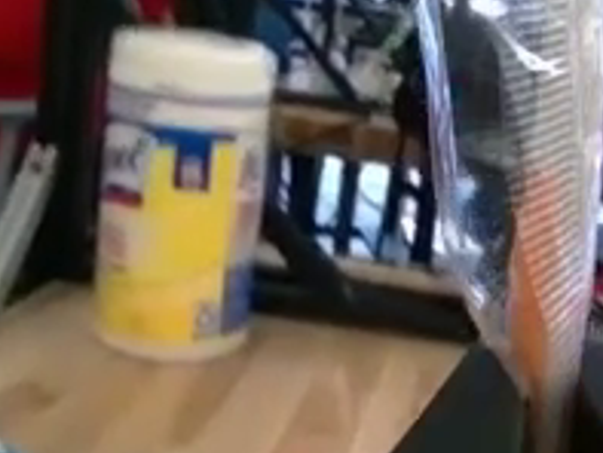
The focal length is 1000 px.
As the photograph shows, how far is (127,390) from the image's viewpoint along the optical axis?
2.097 ft

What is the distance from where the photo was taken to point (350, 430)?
61.4cm

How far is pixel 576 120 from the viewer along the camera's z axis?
0.10 meters

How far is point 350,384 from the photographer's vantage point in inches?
26.70

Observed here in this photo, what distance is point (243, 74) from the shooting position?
25.78 inches

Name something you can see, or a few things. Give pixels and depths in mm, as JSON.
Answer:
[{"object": "wrapped toothbrush", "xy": [500, 22], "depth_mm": 102}, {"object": "handle", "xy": [543, 310], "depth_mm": 97}]

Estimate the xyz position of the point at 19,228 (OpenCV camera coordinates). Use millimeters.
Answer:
(-200, 1, 766)

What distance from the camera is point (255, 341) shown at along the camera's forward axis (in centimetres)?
73.4

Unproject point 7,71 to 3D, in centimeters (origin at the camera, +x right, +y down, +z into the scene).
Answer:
(-59.4, -32.1, 218.7)

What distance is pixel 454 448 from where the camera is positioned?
0.256 ft

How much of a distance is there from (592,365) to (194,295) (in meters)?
0.59

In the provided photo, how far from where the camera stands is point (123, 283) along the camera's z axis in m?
0.68

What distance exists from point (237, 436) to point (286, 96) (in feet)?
4.54

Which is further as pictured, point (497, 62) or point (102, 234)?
point (102, 234)

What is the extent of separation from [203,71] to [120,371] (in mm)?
198

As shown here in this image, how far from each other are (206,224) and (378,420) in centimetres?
16.7
